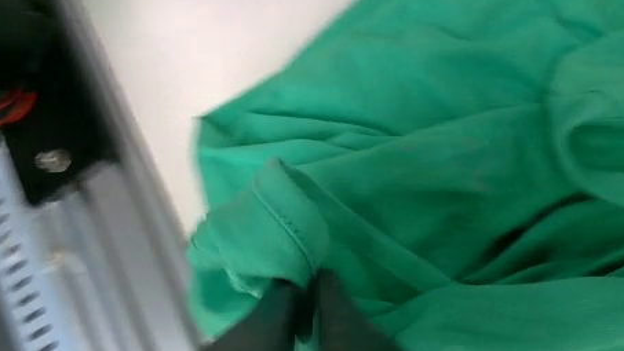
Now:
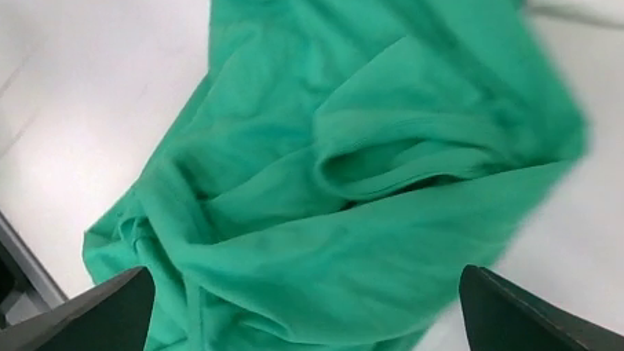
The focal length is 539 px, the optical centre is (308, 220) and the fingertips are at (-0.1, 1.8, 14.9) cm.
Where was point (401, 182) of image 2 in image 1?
out of view
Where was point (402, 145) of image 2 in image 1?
out of view
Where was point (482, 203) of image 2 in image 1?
out of view
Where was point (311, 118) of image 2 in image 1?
[556, 64]
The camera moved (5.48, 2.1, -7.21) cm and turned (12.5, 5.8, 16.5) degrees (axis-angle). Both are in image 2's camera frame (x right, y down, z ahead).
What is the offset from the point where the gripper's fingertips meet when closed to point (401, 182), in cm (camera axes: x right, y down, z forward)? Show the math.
Same point in image 1: out of view, so can't triangulate
Estimated depth ≈ 24.3 cm
Right of the camera = (x - centre x) * depth / focal length = (401 - 308) * 24.3 / 539 = 4.2 cm
Down from the camera = (y - centre y) * depth / focal length = (182 - 220) * 24.3 / 539 = -1.7 cm
Offset = (right, down, depth) - fingertips = (4.2, -1.7, 24.3) - (-0.1, 1.8, 14.9) = (4.3, -3.5, 9.4) cm
If I closed now, would that point be between the fingertips? no
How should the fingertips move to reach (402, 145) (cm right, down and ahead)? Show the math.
Same point in image 1: out of view, so can't triangulate
Estimated depth ≈ 25.8 cm
Right of the camera = (x - centre x) * depth / focal length = (402 - 308) * 25.8 / 539 = 4.5 cm
Down from the camera = (y - centre y) * depth / focal length = (145 - 220) * 25.8 / 539 = -3.6 cm
Offset = (right, down, depth) - fingertips = (4.5, -3.6, 25.8) - (-0.1, 1.8, 14.9) = (4.6, -5.4, 10.9) cm
If I closed now, would that point be between the fingertips? no
